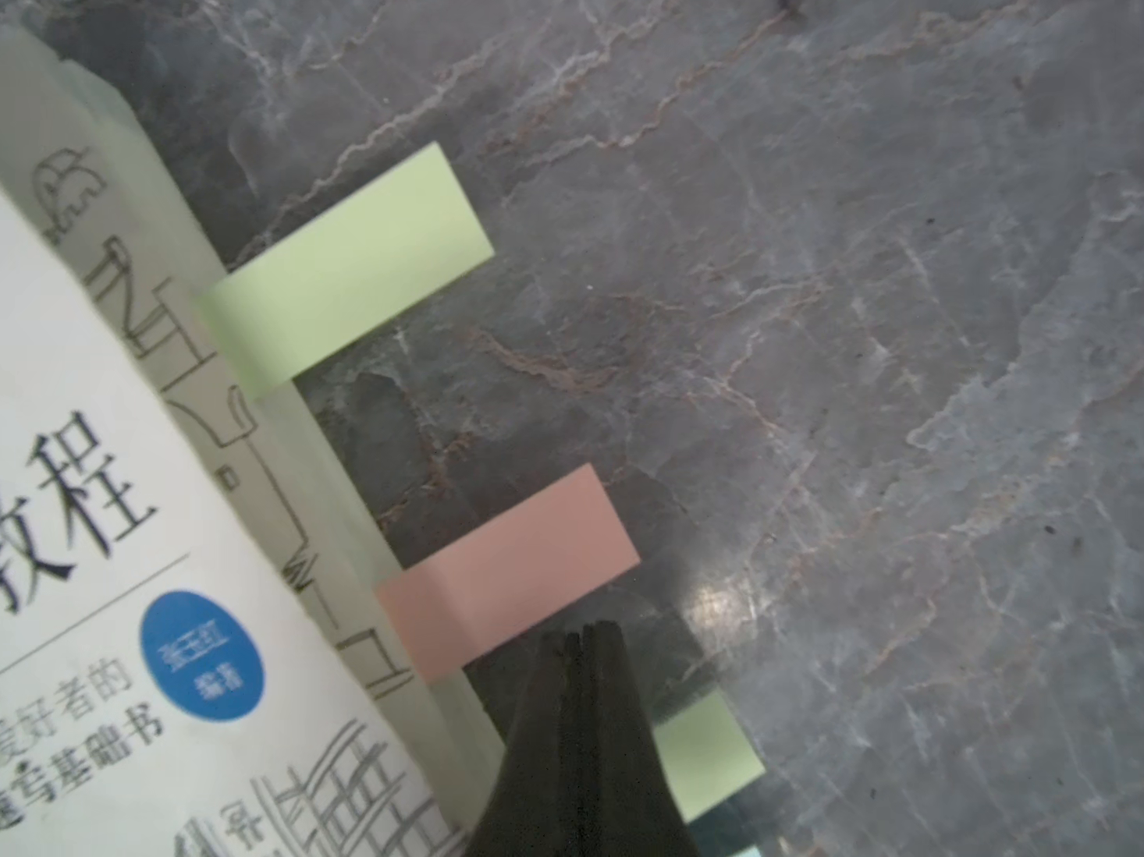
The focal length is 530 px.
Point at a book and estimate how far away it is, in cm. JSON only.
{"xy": [3, 447], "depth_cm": 8.3}
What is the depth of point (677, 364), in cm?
11.1
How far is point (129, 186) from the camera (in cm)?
9.2
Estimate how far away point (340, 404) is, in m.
0.110
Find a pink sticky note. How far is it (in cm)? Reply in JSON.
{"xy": [505, 569], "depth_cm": 9.7}
